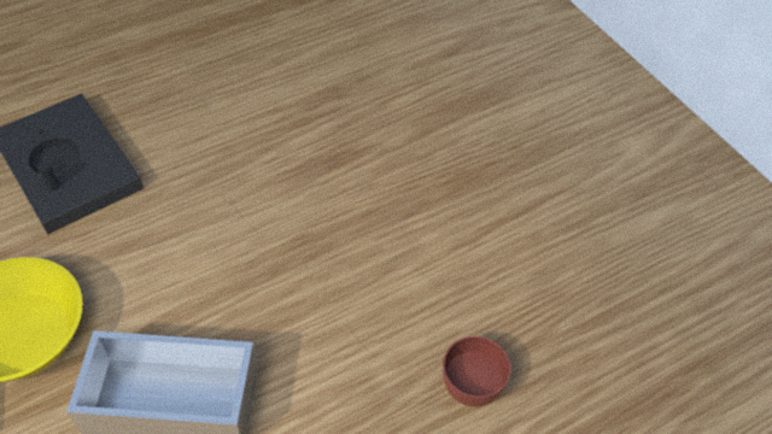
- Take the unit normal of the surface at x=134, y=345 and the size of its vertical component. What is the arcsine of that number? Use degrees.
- About 2°.
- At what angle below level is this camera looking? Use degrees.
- About 52°.
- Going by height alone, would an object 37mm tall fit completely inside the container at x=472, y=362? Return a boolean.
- False
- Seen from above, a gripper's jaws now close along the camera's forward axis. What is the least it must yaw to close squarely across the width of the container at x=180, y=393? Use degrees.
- About 4°.
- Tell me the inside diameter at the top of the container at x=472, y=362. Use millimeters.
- About 48mm.
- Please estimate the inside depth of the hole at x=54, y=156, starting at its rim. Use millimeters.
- About 10mm.
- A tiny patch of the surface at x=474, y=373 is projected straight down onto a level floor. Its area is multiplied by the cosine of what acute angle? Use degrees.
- About 0°.
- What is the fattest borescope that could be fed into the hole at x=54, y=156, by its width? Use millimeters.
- About 45mm.
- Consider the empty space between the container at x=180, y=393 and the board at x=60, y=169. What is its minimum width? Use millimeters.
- About 139mm.
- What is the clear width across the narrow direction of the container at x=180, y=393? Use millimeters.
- About 54mm.
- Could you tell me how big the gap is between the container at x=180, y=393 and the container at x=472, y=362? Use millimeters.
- About 141mm.
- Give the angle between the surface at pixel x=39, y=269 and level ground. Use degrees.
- About 64°.
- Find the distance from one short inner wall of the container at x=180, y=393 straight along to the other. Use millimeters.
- About 109mm.
